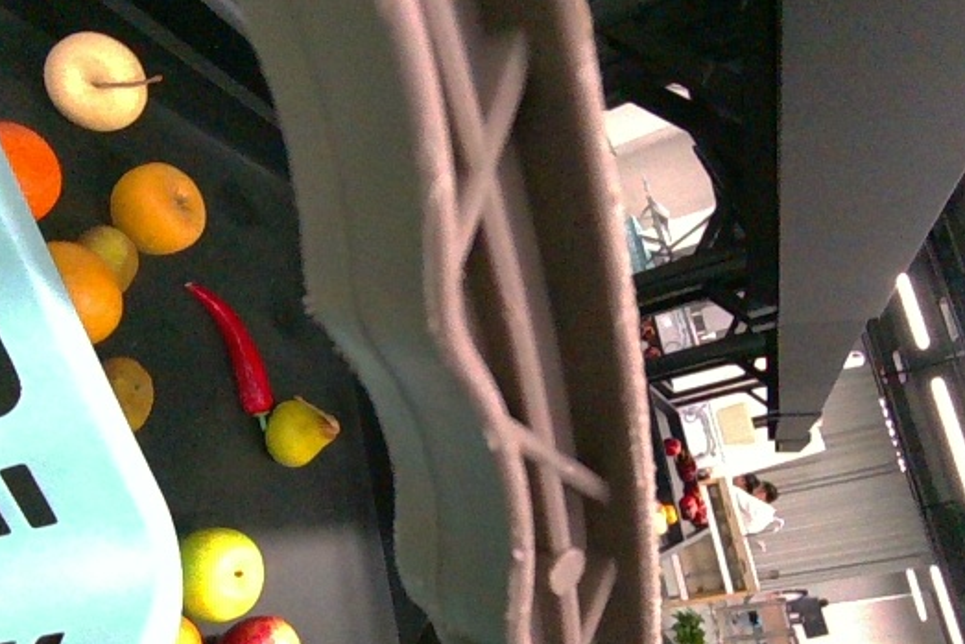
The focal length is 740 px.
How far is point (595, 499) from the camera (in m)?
0.066
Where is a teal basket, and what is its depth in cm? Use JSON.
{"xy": [26, 567], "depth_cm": 24.1}
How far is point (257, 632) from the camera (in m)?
0.628
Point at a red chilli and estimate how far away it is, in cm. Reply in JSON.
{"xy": [257, 399], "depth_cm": 75.3}
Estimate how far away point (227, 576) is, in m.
0.604
